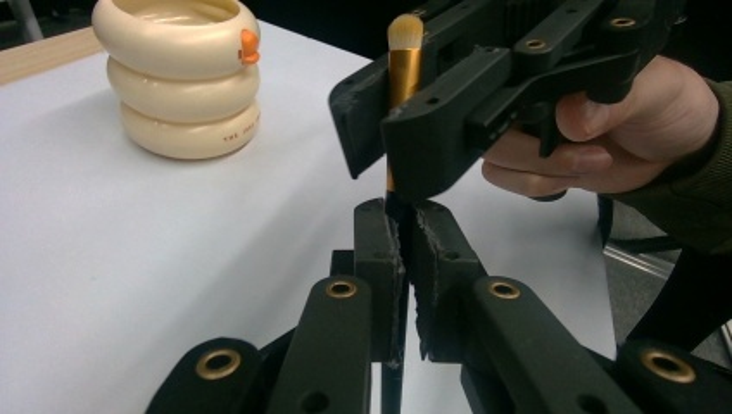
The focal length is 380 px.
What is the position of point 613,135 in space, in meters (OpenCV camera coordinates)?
(0.113, -0.033, 0.170)

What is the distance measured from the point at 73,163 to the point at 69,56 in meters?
0.213

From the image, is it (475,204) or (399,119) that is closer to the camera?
(399,119)

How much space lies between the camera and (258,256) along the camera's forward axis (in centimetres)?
23.8

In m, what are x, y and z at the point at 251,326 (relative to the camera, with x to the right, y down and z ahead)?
(-0.063, 0.066, 0.205)

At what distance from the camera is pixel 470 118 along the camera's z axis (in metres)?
0.092

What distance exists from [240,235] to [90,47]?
1.117 feet

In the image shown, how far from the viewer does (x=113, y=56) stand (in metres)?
0.235

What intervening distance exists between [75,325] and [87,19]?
7.461ft

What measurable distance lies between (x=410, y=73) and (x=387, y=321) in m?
0.056

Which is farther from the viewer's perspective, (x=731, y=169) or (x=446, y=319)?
(x=731, y=169)

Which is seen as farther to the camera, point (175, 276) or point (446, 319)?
point (175, 276)

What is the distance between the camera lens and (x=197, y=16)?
0.280 meters

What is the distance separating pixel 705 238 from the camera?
22.5 cm

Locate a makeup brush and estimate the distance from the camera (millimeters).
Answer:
(406,52), 84 millimeters

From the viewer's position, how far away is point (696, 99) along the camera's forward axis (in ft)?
0.517

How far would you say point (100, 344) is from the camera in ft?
0.604

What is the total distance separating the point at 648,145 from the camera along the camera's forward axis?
0.168 metres
